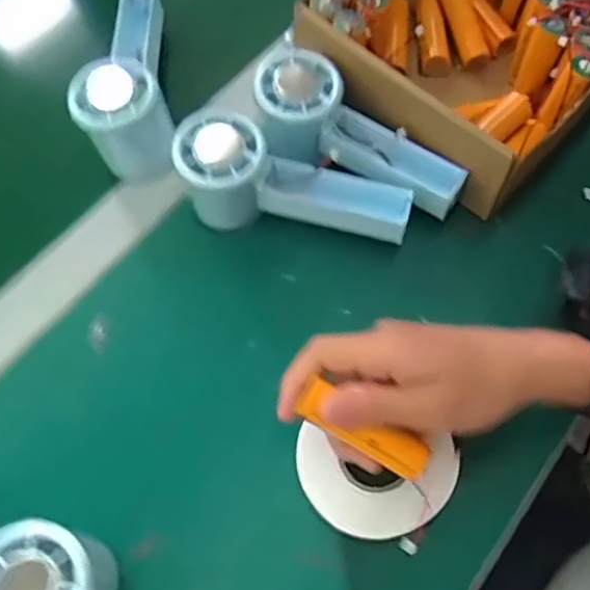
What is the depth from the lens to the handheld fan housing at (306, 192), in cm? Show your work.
Edge pixels: (172, 164), (412, 196)
Physical size across the view: about 15.8 cm
Size in the image = sqrt((412 - 172)^2 + (196 - 164)^2) = 242 px
Focal length: about 620 px
Distance = focal length * physical size / size in the image = 620 * 15.8 / 242 = 40.5 cm
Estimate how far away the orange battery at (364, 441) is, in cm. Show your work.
Edge pixels: (302, 391), (427, 469)
Physical size across the view: about 7.5 cm
Size in the image = sqrt((427 - 302)^2 + (469 - 391)^2) = 147 px
Distance = focal length * physical size / size in the image = 620 * 7.5 / 147 = 31.6 cm
